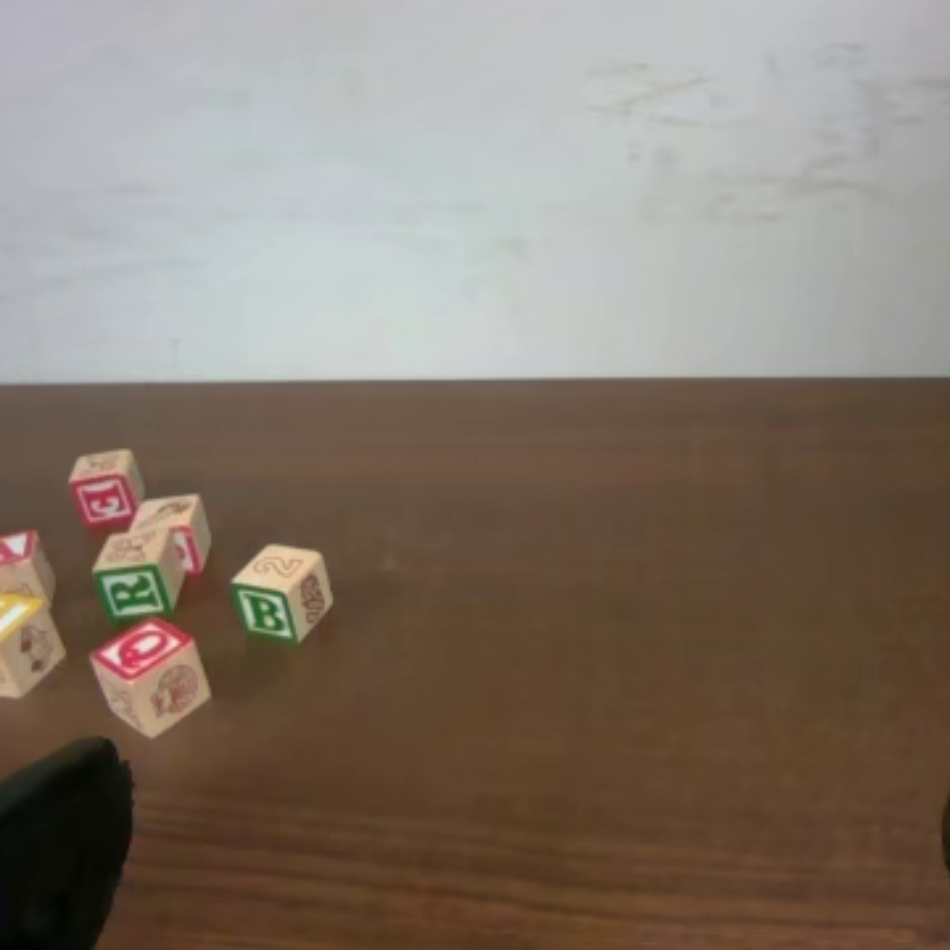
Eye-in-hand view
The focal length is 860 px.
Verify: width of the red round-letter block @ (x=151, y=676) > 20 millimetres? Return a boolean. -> True
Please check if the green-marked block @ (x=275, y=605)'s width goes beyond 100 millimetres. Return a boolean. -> False
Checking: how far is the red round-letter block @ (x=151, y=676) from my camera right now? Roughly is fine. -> 328 millimetres
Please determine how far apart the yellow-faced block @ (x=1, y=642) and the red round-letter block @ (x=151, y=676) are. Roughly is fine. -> 74 millimetres
